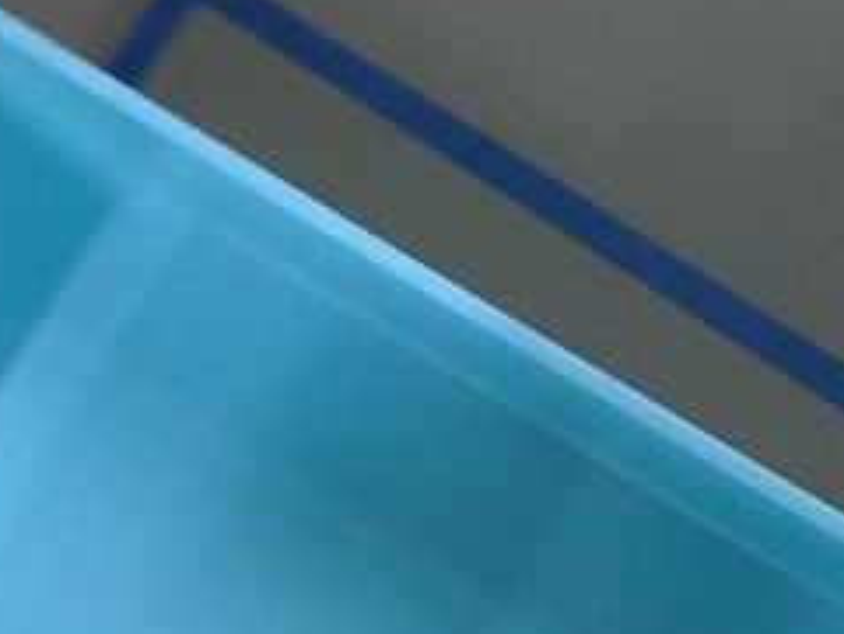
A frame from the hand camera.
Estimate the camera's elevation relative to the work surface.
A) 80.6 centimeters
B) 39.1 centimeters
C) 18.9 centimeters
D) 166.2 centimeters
B
